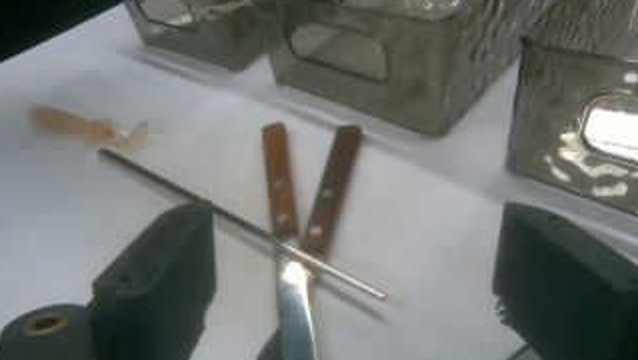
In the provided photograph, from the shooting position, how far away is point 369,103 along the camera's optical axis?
0.946 ft

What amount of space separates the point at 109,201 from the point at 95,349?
0.245 m

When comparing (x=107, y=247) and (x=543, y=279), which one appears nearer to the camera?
(x=543, y=279)

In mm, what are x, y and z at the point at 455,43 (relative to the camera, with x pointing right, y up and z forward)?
(72, 72, 232)

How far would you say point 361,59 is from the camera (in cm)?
26.8

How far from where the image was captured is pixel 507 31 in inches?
11.02

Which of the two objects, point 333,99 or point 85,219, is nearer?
point 85,219

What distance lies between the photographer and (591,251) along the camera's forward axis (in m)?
0.075

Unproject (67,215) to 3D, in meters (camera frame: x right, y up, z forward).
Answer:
(-0.163, -0.023, 0.278)

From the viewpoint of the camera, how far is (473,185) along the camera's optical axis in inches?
9.43

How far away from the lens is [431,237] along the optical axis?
0.220 m

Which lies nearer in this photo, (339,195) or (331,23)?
(339,195)

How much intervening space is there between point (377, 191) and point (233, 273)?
92mm

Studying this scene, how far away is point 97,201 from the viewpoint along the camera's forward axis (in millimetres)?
284

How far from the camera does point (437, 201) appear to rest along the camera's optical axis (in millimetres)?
236

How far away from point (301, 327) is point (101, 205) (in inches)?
6.69

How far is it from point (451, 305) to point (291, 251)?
0.080 meters
